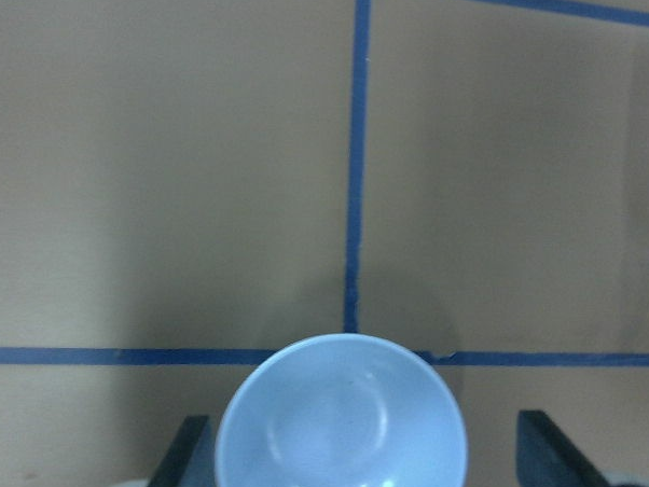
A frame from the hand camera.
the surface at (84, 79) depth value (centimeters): 32.7
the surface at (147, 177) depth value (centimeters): 33.5
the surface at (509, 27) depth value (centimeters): 35.9
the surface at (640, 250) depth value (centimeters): 38.3
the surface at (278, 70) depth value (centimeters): 34.2
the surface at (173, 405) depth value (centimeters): 33.7
